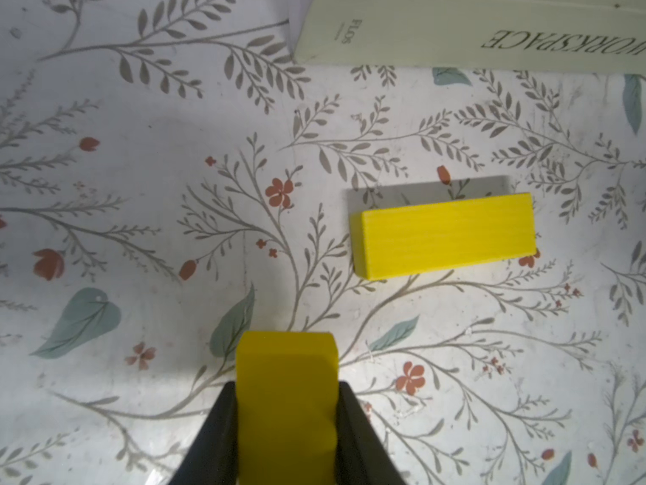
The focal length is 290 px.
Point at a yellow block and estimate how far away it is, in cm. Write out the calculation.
Location: (286, 363)
Opposite edges: (238, 410), (335, 410)
Size in pixels = 335 − 238 = 97 px
Physical size ≈ 2.7 cm
Depth = focal length × physical size ÷ size in pixels = 290 × 2.7 ÷ 97 = 8.1 cm
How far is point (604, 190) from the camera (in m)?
0.16
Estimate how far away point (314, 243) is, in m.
0.13
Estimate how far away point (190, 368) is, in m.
0.12
